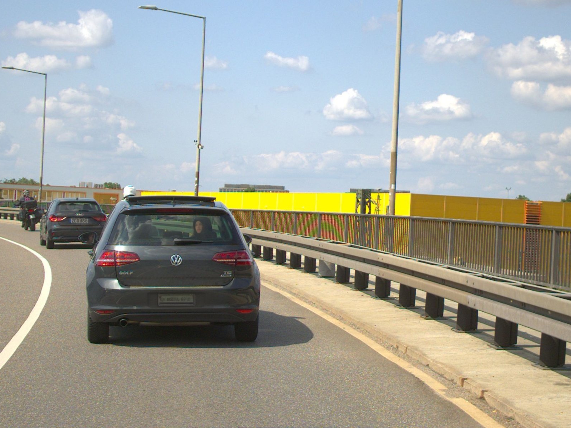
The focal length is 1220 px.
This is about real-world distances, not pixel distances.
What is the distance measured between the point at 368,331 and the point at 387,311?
148 cm

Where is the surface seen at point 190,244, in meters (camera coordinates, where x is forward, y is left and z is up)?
(11.28, 0.88, -0.28)

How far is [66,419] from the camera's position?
26.9 feet

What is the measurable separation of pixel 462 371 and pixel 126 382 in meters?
2.73

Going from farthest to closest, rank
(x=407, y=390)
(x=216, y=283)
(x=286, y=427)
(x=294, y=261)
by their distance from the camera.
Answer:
1. (x=294, y=261)
2. (x=216, y=283)
3. (x=407, y=390)
4. (x=286, y=427)

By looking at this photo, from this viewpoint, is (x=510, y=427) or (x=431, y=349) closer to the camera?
(x=510, y=427)

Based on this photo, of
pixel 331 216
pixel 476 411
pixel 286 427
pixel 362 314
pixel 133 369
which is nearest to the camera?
pixel 286 427

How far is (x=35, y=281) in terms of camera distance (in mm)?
20071

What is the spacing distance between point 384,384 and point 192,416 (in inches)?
82.9

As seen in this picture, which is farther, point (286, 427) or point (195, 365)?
point (195, 365)

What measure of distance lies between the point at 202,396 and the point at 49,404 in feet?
3.68

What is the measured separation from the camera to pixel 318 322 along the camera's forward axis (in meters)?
14.4

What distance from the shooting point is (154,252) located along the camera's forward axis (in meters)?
11.3

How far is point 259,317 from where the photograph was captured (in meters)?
11.4

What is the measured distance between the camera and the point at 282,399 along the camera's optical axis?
9078 mm

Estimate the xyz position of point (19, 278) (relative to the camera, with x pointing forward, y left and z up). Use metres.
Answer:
(20.94, 4.57, -1.10)

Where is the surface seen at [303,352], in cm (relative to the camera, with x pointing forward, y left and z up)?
(1176, -18, -132)

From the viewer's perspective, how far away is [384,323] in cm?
1370

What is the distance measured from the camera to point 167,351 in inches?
461

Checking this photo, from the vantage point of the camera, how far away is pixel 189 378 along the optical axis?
1003 centimetres

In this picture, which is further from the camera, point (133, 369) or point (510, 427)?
point (133, 369)

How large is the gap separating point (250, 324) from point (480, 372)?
243 cm

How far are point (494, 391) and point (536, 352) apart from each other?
217 cm
